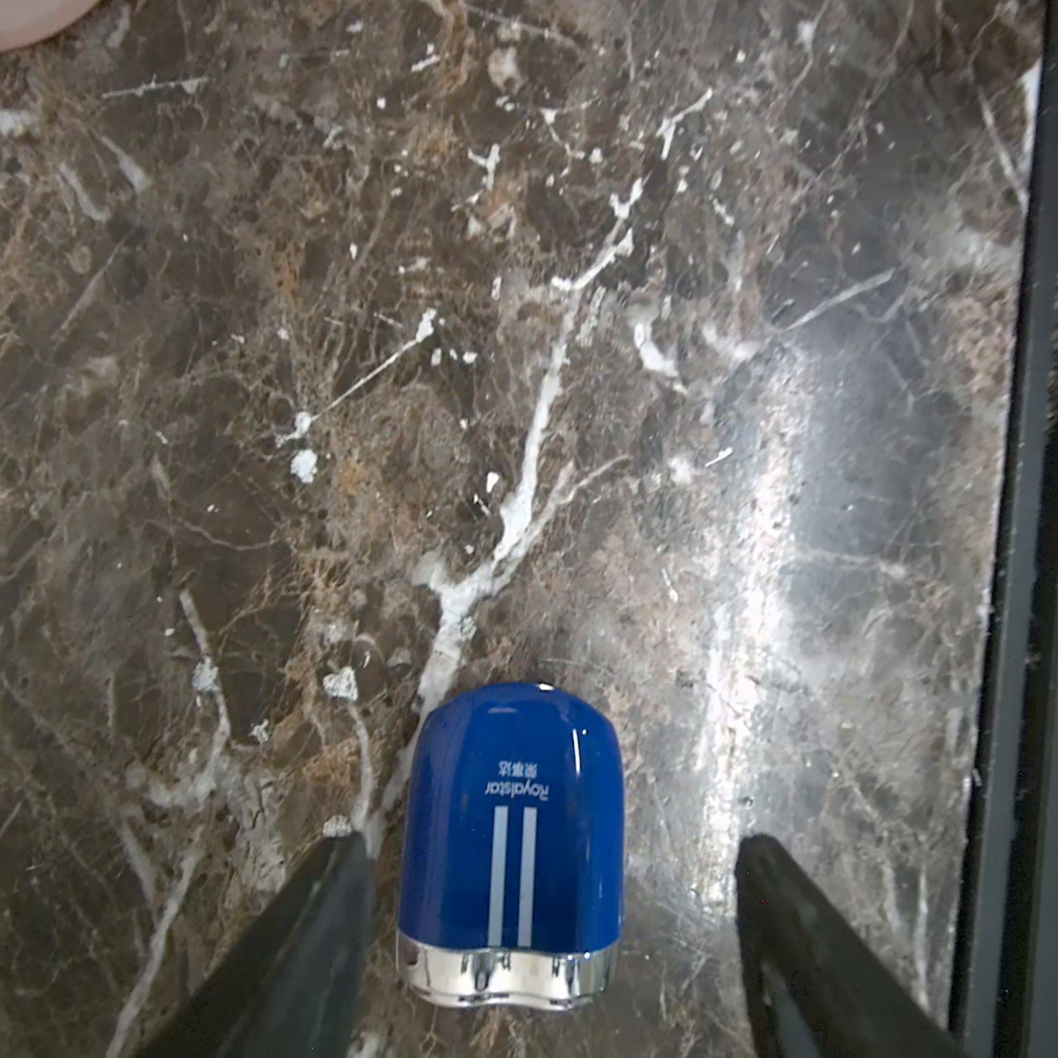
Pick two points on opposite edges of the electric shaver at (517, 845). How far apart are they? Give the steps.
Physical size: about 5.4 cm
Opposite edges: (404, 842), (622, 849)
Size in pixels = sqrt((622 - 404)^2 + (849 - 842)^2) = 218 px
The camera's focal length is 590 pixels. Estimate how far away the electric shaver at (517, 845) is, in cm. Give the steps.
Depth = focal length * physical size / size in pixels = 590 * 5.4 / 218 = 14.6 cm
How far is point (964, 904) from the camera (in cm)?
17.5
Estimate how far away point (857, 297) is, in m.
0.200
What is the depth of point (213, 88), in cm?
20.0
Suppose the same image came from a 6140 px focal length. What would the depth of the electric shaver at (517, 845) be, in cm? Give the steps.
Depth = focal length * physical size / size in pixels = 6140 * 5.4 / 218 = 152.1 cm
